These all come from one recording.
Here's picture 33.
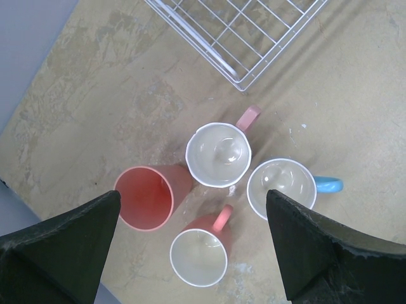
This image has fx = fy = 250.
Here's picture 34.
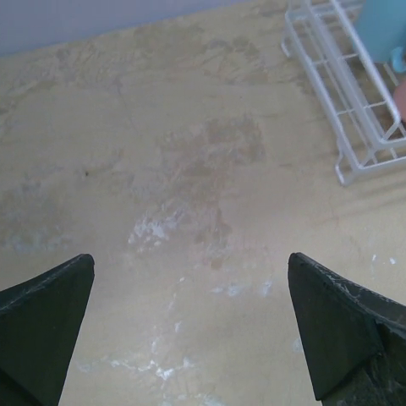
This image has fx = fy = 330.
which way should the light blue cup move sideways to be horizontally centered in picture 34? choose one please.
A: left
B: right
A
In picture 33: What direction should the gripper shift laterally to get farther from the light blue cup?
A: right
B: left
B
